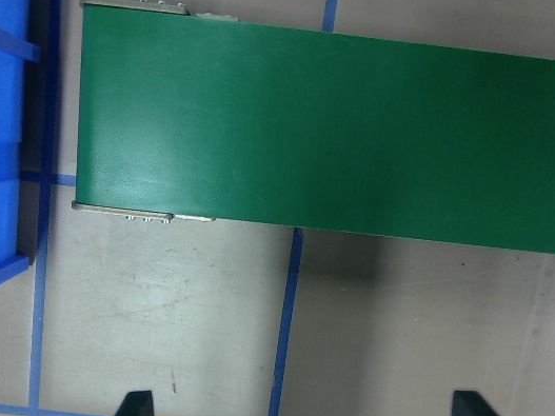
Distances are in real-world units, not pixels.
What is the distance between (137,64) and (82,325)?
257mm

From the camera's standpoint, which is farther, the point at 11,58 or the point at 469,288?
the point at 469,288

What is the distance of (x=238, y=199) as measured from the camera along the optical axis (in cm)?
38.6

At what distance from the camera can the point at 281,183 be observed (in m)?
0.385

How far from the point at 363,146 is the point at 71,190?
26.9 centimetres

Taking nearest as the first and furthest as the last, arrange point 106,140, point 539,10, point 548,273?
point 106,140 < point 539,10 < point 548,273

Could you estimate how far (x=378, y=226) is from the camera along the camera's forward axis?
15.37 inches

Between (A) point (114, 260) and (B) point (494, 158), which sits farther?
(A) point (114, 260)

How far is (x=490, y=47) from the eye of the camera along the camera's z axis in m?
0.443

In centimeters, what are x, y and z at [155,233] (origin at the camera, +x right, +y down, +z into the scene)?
(-11.5, 2.4, 45.8)

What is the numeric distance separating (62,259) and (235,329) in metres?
0.177

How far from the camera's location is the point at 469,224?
0.393 m

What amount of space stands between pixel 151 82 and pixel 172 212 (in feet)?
0.329

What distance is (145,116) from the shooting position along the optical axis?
1.236 feet

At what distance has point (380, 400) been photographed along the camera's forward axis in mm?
486

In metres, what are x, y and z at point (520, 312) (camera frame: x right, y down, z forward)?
(0.237, 0.102, 0.477)

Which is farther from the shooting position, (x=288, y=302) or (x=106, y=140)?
(x=288, y=302)

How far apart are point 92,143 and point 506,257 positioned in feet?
1.265

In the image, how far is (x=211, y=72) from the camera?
374 mm

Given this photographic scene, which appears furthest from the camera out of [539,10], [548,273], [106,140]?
[548,273]

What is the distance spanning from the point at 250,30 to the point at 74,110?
18.3 centimetres

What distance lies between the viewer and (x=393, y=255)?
1.530 ft

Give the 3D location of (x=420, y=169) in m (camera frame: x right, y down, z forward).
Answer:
(0.113, -0.031, 0.388)
